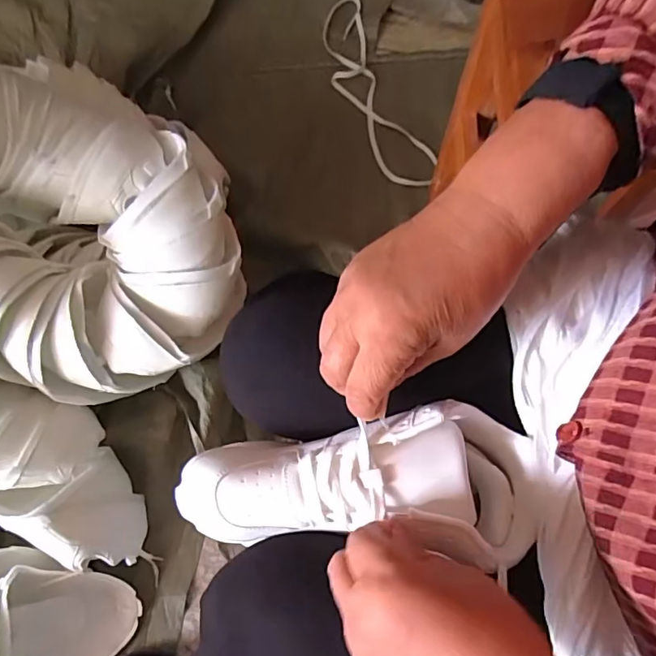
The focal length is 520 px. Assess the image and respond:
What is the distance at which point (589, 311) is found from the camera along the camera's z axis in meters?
0.352

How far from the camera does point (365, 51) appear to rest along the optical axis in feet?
3.662

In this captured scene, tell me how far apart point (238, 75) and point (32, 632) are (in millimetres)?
1015

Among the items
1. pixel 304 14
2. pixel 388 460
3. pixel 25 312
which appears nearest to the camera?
pixel 388 460

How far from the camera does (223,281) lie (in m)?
0.698

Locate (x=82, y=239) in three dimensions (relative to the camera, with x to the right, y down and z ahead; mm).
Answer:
(-374, -128, 787)

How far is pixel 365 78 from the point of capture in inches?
42.89

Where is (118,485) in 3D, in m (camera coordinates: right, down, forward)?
(-0.312, 0.234, 0.714)

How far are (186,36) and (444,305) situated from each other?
114.1cm

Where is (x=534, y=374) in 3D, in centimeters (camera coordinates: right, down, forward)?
(13.0, 3.4, 34.6)

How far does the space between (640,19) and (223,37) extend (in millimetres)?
1009

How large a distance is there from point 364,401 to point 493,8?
1.567ft

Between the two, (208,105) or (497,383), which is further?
(208,105)

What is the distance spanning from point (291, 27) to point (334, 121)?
24.9 centimetres

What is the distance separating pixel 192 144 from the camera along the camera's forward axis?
0.865m

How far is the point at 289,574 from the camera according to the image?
314mm

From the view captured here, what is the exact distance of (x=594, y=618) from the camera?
27.5 centimetres

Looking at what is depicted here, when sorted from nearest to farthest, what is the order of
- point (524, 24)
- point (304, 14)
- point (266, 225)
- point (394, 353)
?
1. point (394, 353)
2. point (524, 24)
3. point (266, 225)
4. point (304, 14)

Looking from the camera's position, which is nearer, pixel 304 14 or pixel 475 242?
pixel 475 242

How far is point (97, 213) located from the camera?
717 mm

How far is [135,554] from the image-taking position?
66.1cm

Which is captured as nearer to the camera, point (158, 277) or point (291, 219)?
point (158, 277)

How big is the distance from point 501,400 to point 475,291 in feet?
0.341
